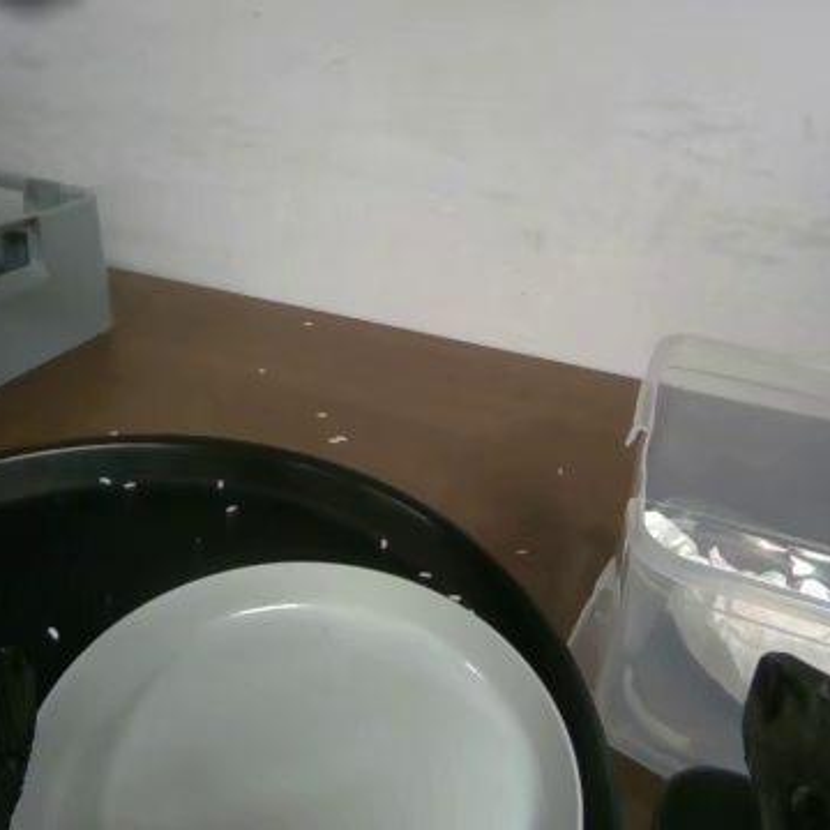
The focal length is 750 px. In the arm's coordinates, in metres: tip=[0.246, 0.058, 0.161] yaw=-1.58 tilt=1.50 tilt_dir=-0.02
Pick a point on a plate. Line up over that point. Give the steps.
Plate: pixel (303, 699)
Where the gripper would land: below the picture
Offset right in the picture ≈ -0.017 m
Offset up in the picture ≈ 0.135 m
Picture right, in the arm's axes = (cos(yaw), sin(yaw)) = (cos(-1.58), sin(-1.58)) = (-0.009, -1.000)
Picture up, in the arm's axes = (-sin(yaw), cos(yaw)) = (1.000, -0.009)
Move = offset right × picture right + offset up × picture up = -0.017 × (-0.009, -1.000) + 0.135 × (1.000, -0.009) = (0.135, 0.016) m
Target = tip + move = (0.246, 0.058) + (0.135, 0.016) = (0.381, 0.074) m
Length of the move = √(0.135² + 0.016²) = 0.136 m
Already lined up (within 0.02 m)? 0.136 ≥ 0.02, so no
